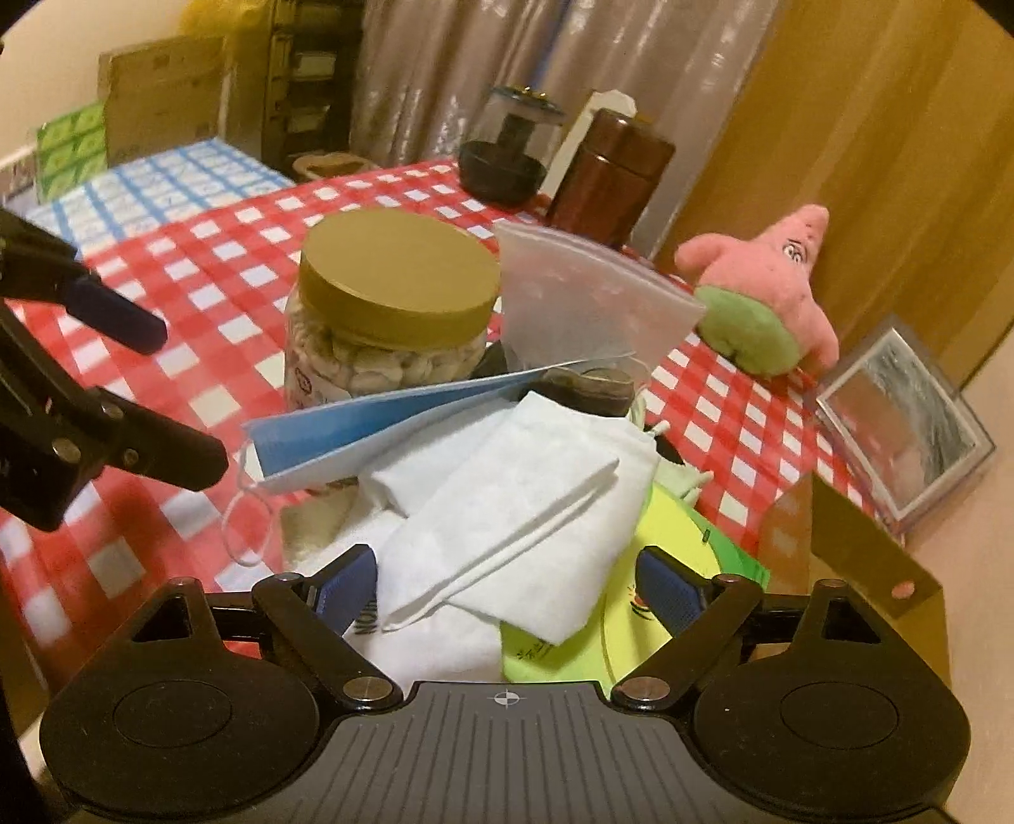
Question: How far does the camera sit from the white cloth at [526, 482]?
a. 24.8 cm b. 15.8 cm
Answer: b.

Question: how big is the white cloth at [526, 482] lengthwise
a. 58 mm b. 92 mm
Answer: b.

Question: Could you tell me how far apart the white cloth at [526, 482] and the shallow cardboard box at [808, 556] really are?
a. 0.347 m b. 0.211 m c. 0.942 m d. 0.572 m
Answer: b.

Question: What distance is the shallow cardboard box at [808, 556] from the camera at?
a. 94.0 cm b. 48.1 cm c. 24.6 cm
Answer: c.

